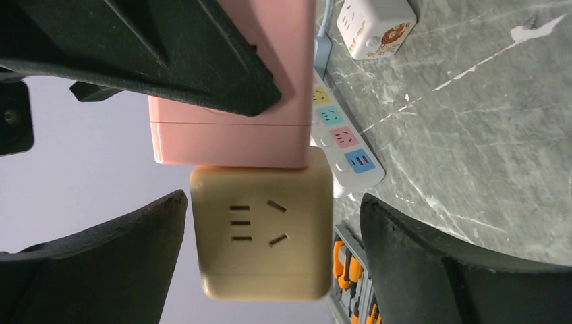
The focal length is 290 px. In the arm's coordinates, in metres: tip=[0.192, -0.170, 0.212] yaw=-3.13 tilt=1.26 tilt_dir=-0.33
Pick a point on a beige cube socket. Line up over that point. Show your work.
Beige cube socket: pixel (261, 207)
Going straight down, the gripper lands at: (549, 142)
Gap right in the image ≈ 0.030 m (as if seen from straight overhead; perspective puts the point's pixel left of the landing spot)
Gap up in the image ≈ 0.022 m (as if seen from straight overhead; perspective puts the point's pixel below the landing spot)
Image right, in the arm's axes = (cos(yaw), sin(yaw)) = (cos(-3.13), sin(-3.13)) = (-1.000, -0.012)
Image up, in the arm's axes = (-sin(yaw), cos(yaw)) = (0.012, -1.000)
Move = gap right * image right + gap up * image up = 0.030 * (-1.000, -0.012) + 0.022 * (0.012, -1.000) = (-0.030, -0.022) m
New position = tip + move = (0.192, -0.170) + (-0.030, -0.022) = (0.162, -0.192) m
Length of the move = sqrt((-0.030)^2 + (-0.022)^2) = 0.037 m
Lined up before moving (within 0.02 m)? 0.037 >= 0.02, so no
